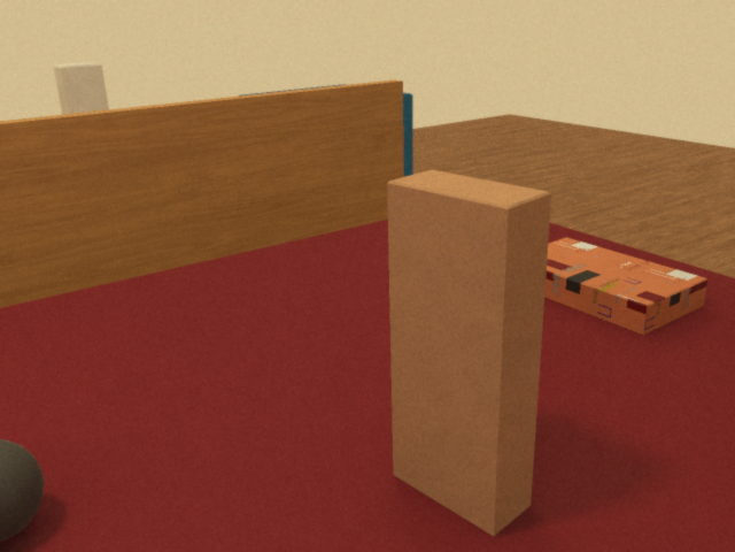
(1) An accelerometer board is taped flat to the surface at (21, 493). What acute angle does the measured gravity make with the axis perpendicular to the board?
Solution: 77°
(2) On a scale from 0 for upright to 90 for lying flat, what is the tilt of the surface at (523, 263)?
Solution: 0°
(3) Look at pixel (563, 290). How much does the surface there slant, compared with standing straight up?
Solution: 0°
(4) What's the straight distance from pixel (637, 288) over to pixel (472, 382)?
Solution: 24.7 cm
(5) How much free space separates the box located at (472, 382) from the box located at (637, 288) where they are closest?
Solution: 18.8 cm
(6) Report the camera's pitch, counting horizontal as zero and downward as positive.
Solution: 21°
